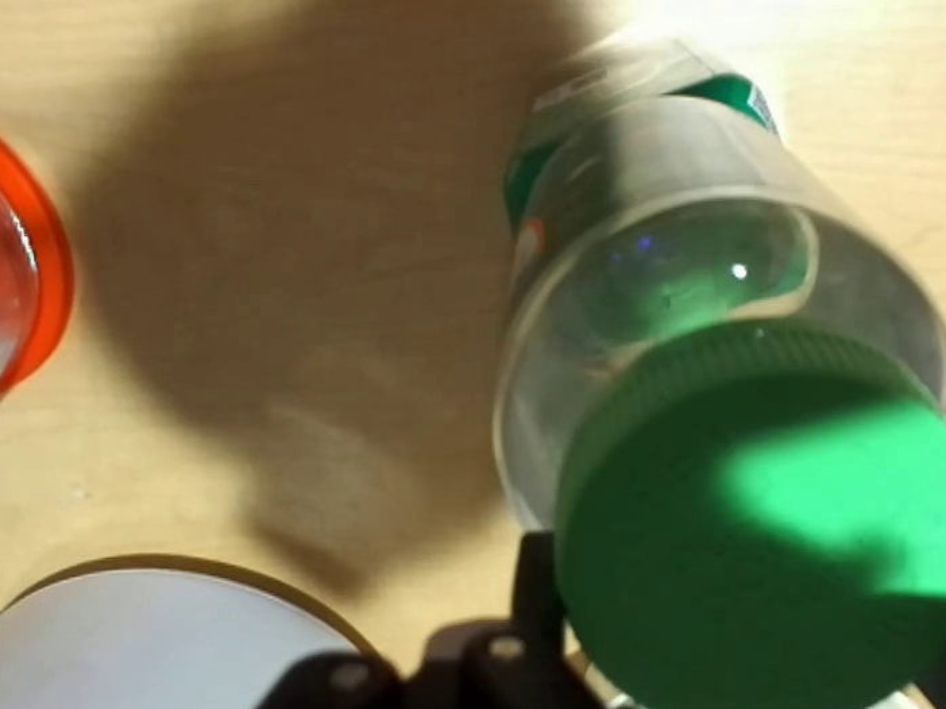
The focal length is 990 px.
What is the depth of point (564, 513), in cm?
13.0
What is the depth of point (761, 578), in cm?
13.0
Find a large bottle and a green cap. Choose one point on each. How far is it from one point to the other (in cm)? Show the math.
Large bottle: at (730, 449), depth ≈ 12.3 cm
Green cap: at (772, 523), depth ≈ 12.7 cm
Gap across the image ≈ 1.1 cm
Depth gap = 12.7 - 12.3 = 0.4 cm
Straight-line distance = sqrt(gap across the image^2 + depth gap^2) = sqrt(1.1^2 + 0.4^2) = 1.2 cm
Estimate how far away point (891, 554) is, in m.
0.13
